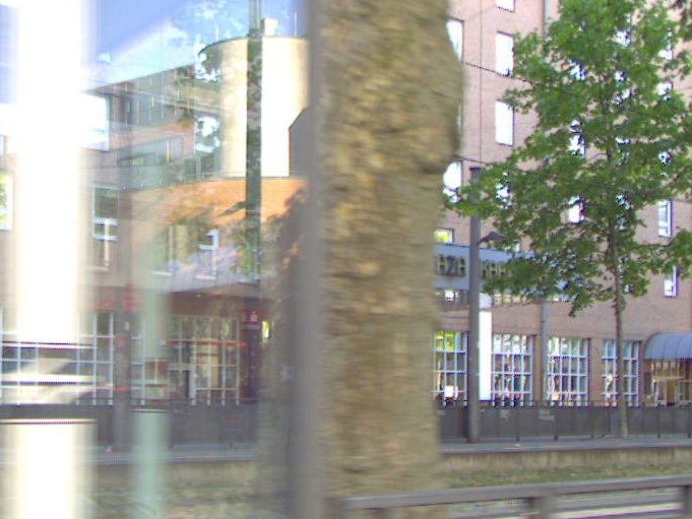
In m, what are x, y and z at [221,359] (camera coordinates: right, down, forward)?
(-4.35, 3.31, 34.52)

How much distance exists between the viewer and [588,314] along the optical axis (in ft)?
159

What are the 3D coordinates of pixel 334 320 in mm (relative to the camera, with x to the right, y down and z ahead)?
(-67, 289, 4932)

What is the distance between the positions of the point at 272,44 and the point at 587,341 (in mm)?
47160

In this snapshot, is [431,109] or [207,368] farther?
[207,368]

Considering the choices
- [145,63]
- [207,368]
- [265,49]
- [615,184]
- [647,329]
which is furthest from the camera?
[647,329]

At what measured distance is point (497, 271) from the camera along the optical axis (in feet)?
97.4

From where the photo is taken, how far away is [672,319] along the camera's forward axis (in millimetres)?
52870

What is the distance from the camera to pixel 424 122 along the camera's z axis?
16.7 feet

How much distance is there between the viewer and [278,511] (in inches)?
191

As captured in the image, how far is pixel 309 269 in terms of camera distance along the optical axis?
2465mm

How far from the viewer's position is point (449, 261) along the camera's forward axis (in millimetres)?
31256

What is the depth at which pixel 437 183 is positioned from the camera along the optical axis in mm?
5237

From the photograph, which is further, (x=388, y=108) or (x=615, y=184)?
(x=615, y=184)

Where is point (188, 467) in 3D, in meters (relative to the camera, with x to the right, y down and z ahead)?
(-2.46, 3.14, 15.36)

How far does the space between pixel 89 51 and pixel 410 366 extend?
3222 millimetres

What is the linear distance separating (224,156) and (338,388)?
16.2 metres

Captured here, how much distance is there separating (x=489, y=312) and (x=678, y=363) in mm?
14412

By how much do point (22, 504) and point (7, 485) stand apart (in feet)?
5.41

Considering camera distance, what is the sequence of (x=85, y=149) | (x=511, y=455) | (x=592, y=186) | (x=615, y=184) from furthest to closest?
(x=592, y=186), (x=615, y=184), (x=511, y=455), (x=85, y=149)

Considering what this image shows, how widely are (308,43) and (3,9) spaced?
737 mm

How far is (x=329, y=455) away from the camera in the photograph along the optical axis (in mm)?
4778

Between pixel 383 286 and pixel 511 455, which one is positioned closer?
pixel 383 286
